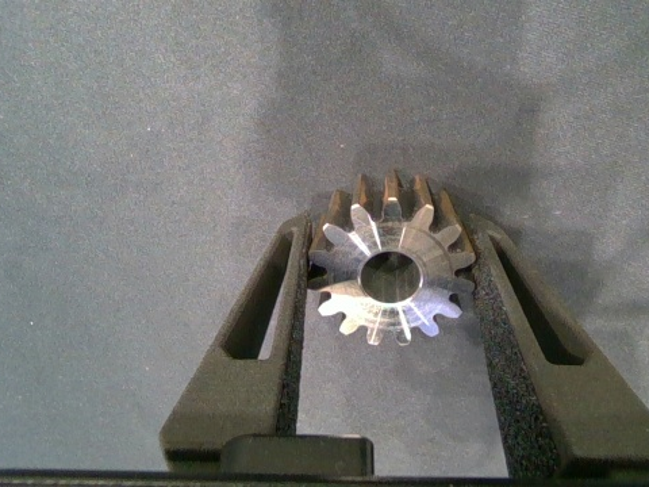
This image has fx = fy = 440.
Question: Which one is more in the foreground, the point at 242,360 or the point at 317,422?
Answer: point at 242,360

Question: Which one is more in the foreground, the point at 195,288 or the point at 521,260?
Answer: point at 521,260

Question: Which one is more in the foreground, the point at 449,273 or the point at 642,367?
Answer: point at 449,273

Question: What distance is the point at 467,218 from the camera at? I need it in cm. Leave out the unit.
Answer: 12.3

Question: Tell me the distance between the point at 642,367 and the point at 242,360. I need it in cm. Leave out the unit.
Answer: 13.9

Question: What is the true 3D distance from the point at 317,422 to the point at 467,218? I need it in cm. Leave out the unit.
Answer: 9.7

